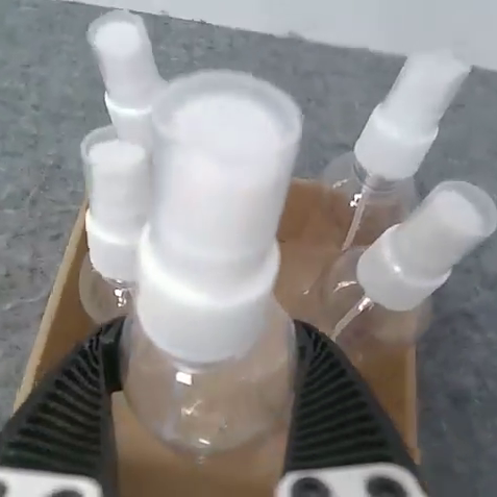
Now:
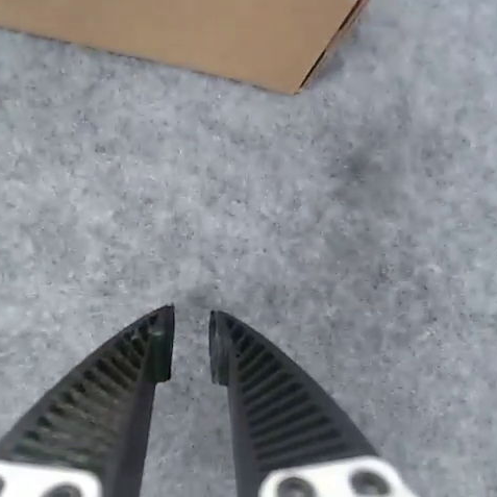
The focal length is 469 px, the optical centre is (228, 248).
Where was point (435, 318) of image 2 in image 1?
out of view
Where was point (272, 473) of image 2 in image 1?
on the gripper
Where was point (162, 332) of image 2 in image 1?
on the gripper
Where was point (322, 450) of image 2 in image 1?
on the gripper
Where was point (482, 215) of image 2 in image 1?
out of view
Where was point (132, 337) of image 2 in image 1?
on the gripper
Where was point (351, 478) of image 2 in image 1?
on the gripper
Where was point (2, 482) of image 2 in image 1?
on the gripper
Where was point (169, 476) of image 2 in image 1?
out of view
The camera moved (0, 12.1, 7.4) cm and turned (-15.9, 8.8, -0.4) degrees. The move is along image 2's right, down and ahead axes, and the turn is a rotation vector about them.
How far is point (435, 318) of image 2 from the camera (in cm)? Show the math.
In image 1: out of view, so can't triangulate
Depth by eye ~ 16.3 cm
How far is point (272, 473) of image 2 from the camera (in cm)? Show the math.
In image 1: it moves with the camera, so can't triangulate
Depth by eye ~ 7.7 cm
